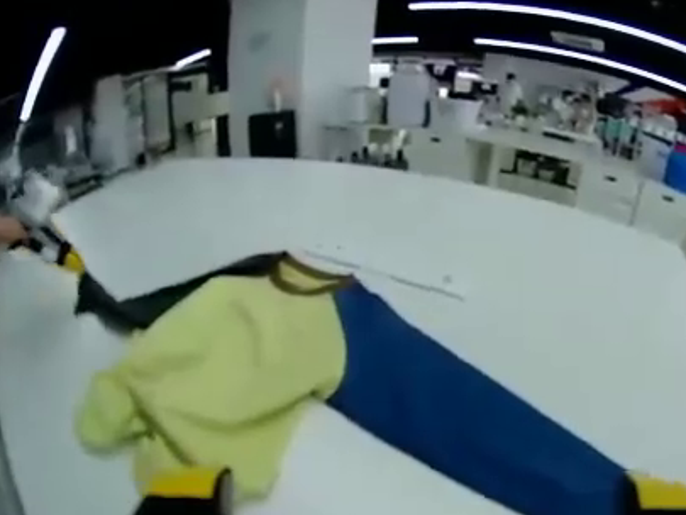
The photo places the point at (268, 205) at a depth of 87.1 centimetres.
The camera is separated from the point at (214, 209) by 89.0 centimetres.
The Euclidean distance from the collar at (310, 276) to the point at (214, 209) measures 49.6 centimetres.
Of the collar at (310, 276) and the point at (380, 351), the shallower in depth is the point at (380, 351).
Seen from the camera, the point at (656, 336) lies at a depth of 34.8 centimetres.
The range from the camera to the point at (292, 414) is 30.8 centimetres.
